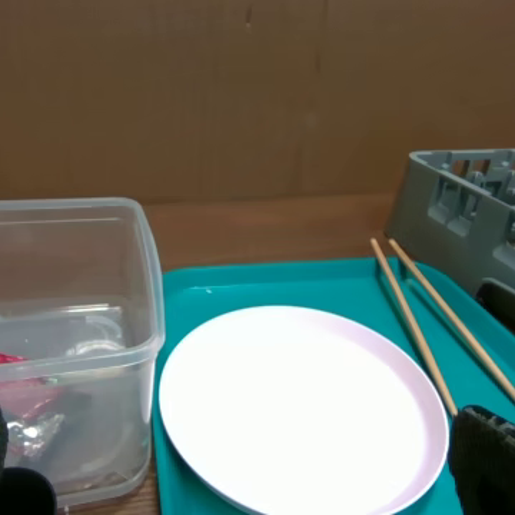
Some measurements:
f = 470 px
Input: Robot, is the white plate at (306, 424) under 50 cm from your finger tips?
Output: yes
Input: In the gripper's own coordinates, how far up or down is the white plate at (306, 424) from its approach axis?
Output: down by 16.0 cm
